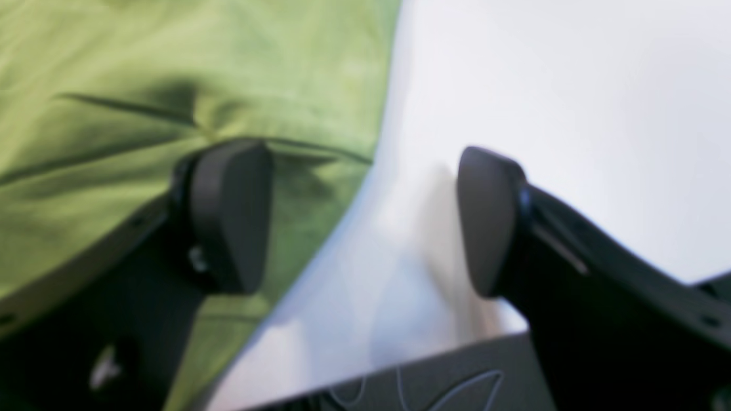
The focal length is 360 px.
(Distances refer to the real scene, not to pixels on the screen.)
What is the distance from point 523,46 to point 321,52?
7.9 cm

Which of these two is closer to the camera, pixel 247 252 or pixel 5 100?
pixel 247 252

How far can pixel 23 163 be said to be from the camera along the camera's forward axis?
12.4cm

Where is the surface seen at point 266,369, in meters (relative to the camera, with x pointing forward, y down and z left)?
(0.116, 0.053, 0.032)

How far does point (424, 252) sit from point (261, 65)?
86 mm

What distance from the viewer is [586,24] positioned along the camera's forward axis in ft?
0.461

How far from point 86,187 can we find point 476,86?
0.485ft

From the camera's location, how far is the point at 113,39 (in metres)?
0.139

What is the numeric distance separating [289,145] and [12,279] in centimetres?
11.0

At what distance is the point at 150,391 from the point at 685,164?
0.170 metres

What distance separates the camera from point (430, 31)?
0.144 meters

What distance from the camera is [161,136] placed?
126 mm

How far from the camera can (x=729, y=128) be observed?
12.7cm

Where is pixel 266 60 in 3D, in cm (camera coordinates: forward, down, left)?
(12.7, -5.2, 3.6)

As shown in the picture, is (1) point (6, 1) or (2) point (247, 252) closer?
(2) point (247, 252)

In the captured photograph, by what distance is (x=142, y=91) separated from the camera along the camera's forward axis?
0.405ft

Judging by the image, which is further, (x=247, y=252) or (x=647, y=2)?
(x=647, y=2)

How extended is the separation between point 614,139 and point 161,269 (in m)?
0.147

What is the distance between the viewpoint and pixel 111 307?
0.059 meters

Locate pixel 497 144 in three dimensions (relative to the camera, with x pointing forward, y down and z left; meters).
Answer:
(0.132, -0.022, -0.048)

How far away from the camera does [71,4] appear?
148 millimetres
